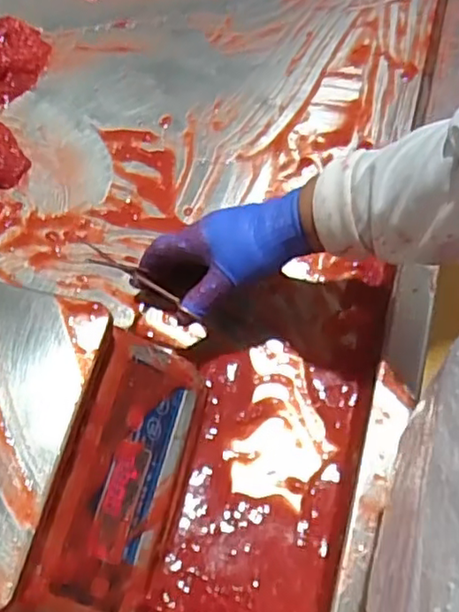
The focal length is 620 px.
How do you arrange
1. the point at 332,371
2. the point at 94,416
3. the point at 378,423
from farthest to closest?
the point at 332,371, the point at 378,423, the point at 94,416

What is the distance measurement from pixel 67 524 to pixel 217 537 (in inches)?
5.26

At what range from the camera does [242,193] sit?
2.303 feet

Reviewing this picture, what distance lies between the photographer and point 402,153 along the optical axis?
0.48 metres

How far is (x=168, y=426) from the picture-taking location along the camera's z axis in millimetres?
518

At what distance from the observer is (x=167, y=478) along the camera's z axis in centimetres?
51.2

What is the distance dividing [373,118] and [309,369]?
328mm

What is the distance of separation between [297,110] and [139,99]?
0.20 metres

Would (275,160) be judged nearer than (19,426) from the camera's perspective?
No

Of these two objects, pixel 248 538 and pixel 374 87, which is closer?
pixel 248 538

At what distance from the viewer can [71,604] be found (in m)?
0.43

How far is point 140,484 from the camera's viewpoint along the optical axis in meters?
0.49

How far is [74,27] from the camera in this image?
2.685ft

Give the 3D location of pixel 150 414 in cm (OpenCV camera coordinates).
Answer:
(-6.5, 8.9, 50.8)

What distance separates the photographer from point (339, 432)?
0.56 meters

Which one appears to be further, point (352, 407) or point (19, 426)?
point (352, 407)

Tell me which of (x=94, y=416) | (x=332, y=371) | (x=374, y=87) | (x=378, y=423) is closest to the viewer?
(x=94, y=416)

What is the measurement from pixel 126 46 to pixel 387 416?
1.896 feet

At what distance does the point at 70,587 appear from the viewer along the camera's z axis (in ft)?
1.42

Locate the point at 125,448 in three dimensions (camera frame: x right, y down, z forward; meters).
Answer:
(-0.083, 0.113, 0.486)

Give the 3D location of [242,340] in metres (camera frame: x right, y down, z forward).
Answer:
(0.012, 0.034, 0.613)

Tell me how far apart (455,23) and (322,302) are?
1.297 ft

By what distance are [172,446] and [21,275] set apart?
0.26 m
